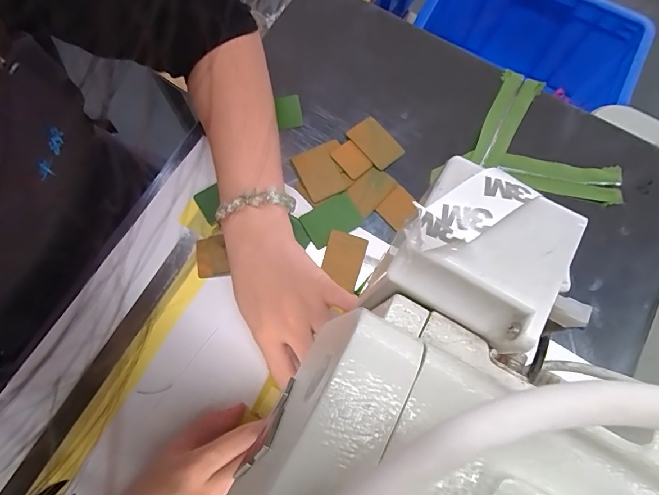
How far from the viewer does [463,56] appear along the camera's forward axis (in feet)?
1.391

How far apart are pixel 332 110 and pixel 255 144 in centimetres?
10.4

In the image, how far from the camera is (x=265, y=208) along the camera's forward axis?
0.310 metres

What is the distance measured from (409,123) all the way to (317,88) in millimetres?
102

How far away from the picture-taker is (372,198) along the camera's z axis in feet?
1.249

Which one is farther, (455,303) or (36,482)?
(36,482)

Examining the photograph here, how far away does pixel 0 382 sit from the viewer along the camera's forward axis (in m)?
0.466

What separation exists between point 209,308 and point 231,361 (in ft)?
0.164

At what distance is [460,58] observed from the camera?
42.2 centimetres

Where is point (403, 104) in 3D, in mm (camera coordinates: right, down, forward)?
(76, -146, 414)

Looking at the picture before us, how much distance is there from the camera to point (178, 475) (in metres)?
0.271

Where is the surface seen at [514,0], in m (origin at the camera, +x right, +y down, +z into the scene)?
(0.341, -0.455, 0.742)

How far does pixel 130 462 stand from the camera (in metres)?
0.318

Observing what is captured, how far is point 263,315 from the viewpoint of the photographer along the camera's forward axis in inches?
11.90

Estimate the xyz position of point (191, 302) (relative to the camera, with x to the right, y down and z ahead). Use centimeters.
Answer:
(-12.2, 4.9, 35.6)

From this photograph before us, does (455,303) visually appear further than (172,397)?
No

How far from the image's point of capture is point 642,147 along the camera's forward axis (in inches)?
15.60

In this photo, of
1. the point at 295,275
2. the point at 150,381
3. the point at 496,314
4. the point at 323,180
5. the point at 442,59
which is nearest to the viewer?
the point at 496,314

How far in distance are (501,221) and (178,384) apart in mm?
308

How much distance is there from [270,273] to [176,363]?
12.2 cm

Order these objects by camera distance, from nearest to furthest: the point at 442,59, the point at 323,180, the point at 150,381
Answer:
1. the point at 150,381
2. the point at 323,180
3. the point at 442,59

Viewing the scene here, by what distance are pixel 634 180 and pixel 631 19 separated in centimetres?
46.7

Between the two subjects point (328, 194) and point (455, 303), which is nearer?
point (455, 303)
